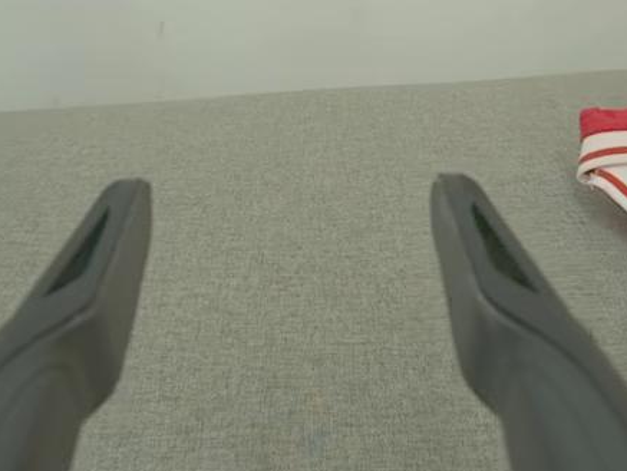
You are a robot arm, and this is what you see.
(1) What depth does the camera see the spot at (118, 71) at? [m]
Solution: roughly 0.662 m
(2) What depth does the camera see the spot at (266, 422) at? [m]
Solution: roughly 0.243 m
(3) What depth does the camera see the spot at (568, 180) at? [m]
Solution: roughly 0.347 m
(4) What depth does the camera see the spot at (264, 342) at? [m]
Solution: roughly 0.270 m
